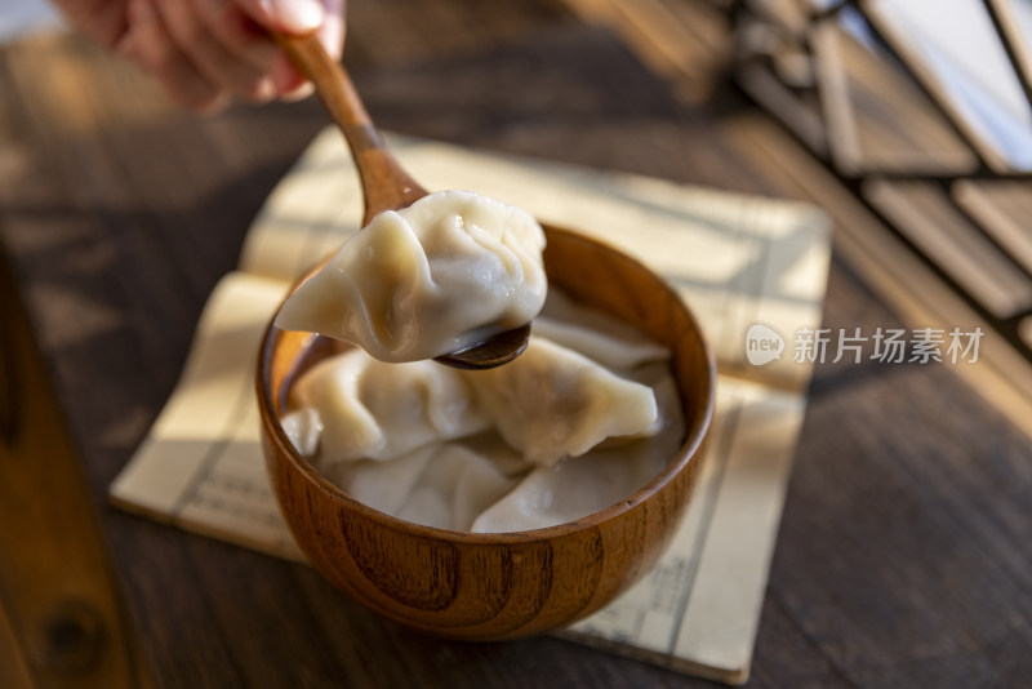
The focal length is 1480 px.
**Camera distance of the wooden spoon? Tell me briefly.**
398 millimetres, roughly.

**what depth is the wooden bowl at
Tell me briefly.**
About 328 millimetres.

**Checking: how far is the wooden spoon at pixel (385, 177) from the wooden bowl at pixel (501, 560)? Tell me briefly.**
Just about 121 millimetres.

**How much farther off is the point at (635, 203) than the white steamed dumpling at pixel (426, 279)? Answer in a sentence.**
My estimate is 167 millimetres.

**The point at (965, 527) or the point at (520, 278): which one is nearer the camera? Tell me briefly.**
Closer: the point at (520, 278)

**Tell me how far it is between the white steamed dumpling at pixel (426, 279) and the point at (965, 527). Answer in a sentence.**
The distance is about 179 millimetres.

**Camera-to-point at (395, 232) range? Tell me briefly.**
356 millimetres from the camera.

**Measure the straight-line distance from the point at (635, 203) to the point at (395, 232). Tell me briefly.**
Just about 184 millimetres.

